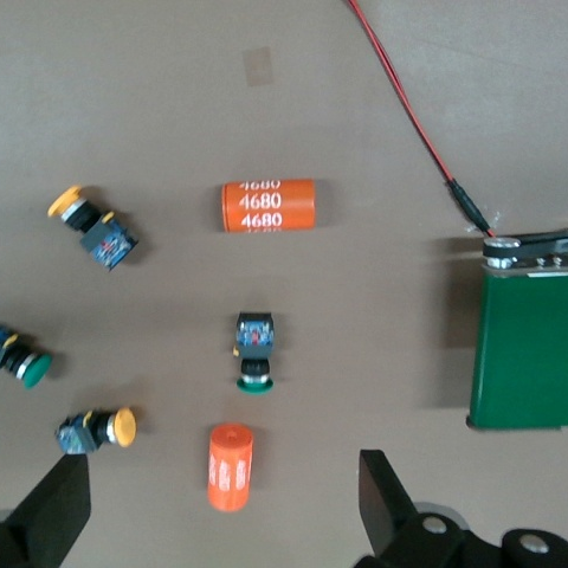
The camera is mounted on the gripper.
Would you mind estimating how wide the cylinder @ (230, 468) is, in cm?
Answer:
4.4 centimetres, roughly.
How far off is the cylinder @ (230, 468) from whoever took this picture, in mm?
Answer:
477 millimetres.
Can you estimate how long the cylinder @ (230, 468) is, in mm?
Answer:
Somewhere around 94 millimetres.
